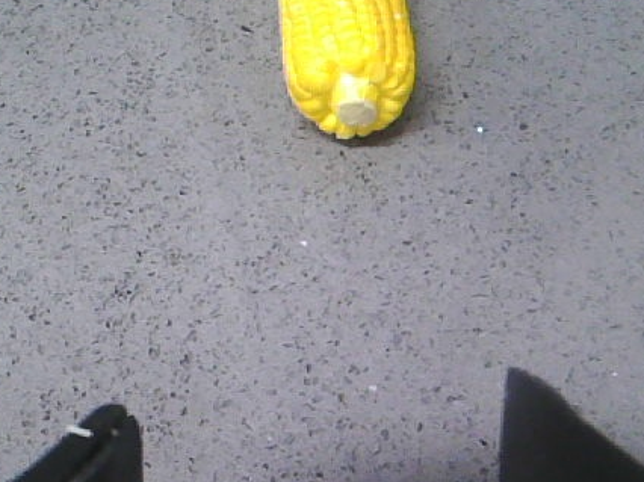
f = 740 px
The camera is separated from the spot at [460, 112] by 0.306 m.
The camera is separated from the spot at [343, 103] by 0.269 m.
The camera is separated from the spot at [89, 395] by 0.245 m.
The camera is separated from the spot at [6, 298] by 0.263 m.
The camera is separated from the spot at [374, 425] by 0.240 m.
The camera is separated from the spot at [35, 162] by 0.292 m.
